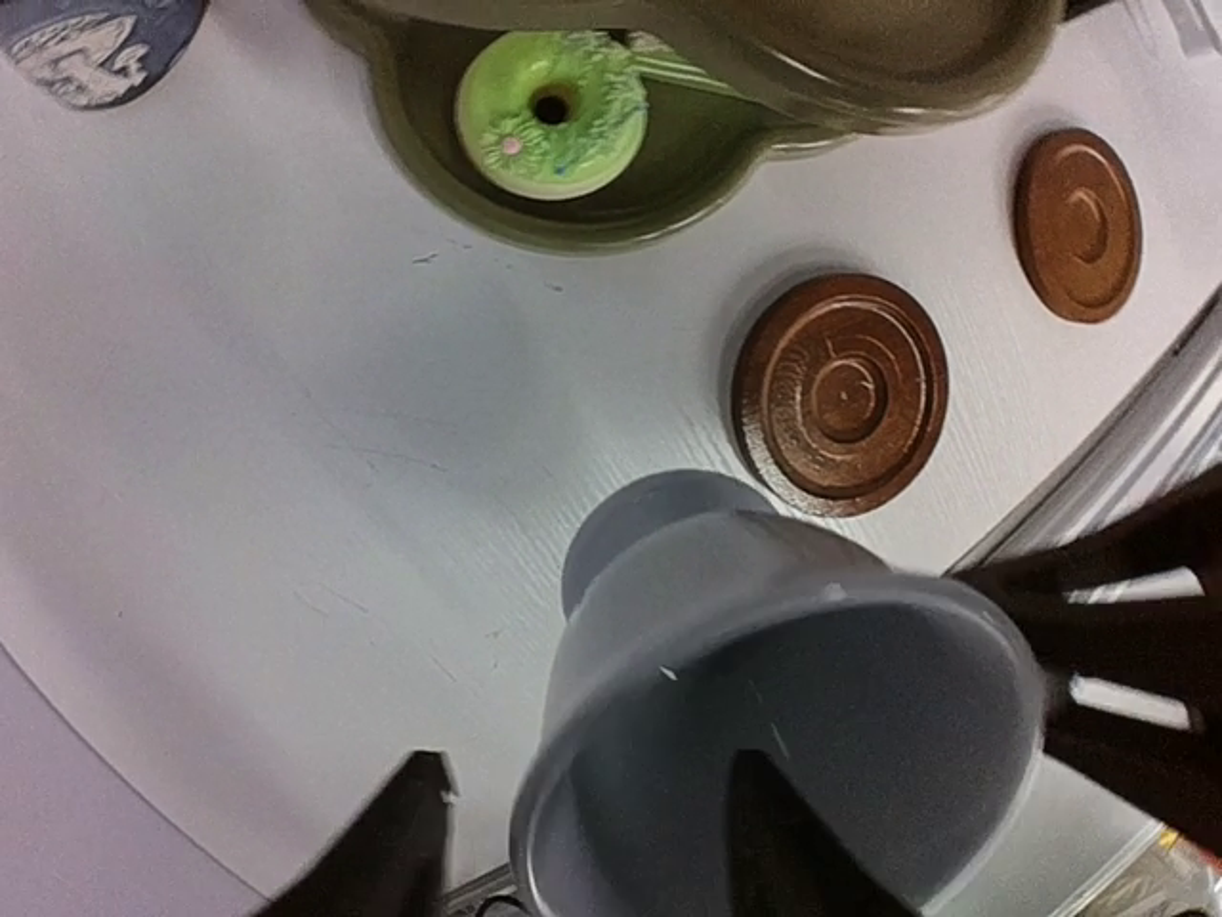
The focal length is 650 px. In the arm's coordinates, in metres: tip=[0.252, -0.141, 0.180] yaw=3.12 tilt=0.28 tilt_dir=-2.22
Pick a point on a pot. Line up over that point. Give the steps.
Pot: at (86, 42)
Where the gripper would land: (590, 783)
Offset right in the image ≈ -0.166 m
Offset up in the image ≈ 0.183 m
Image right, in the arm's axes = (cos(yaw), sin(yaw)) = (cos(3.12), sin(3.12)) = (-1.000, 0.022)
Image up, in the arm's axes = (-sin(yaw), cos(yaw)) = (-0.022, -1.000)
Move = offset right × image right + offset up × image up = -0.166 × (-1.000, 0.022) + 0.183 × (-0.022, -1.000) = (0.162, -0.187) m
Goal = tip + move = (0.252, -0.141) + (0.162, -0.187) = (0.414, -0.328) m
Length of the move = √(0.162² + (-0.187)²) = 0.247 m
Lined up before moving (within 0.02 m)? 0.247 ≥ 0.02, so no
